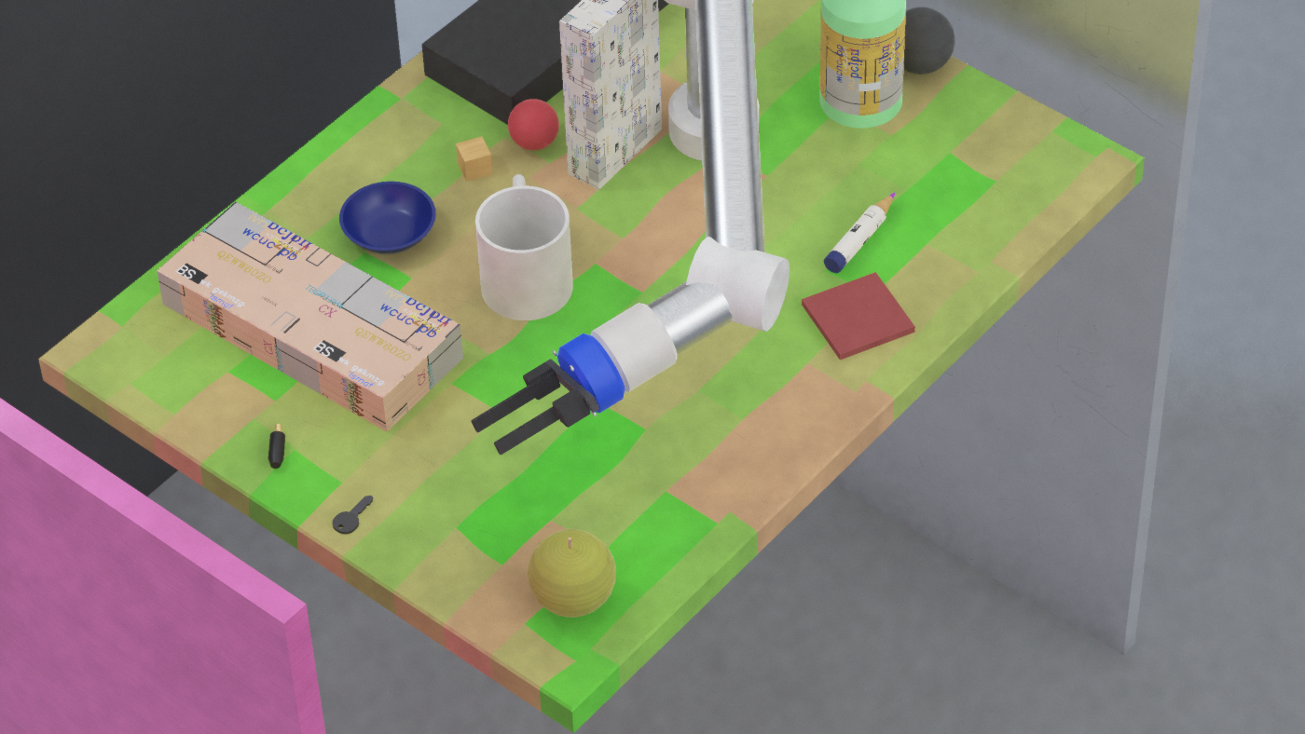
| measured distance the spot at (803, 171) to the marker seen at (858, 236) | 0.10 m |
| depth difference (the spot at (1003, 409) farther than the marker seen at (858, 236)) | 0.51 m |
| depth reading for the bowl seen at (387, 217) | 3.03 m |
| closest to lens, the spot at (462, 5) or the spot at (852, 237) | the spot at (852, 237) |
